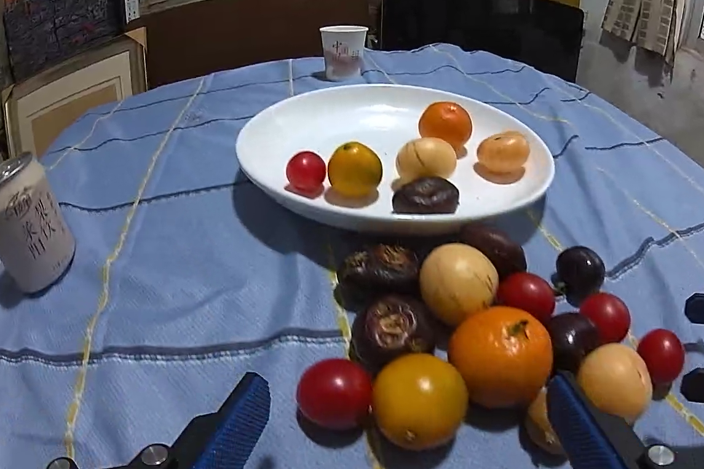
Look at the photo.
Q: How broad is the yellow tomato at pixel (356, 166)? Answer in meters. Format: JSON
A: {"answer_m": 0.037}
Q: The white oval plate at pixel (380, 117) to the yellow tomato at pixel (356, 166), how far? Answer in meters. Format: JSON
A: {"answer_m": 0.158}
Q: Of the white oval plate and the paper cup, which sits deeper in the scene? Format: JSON
A: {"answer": "paper cup"}
Q: distance from camera to the yellow tomato at pixel (356, 166)? Answer in meters. Format: JSON
A: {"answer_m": 0.238}
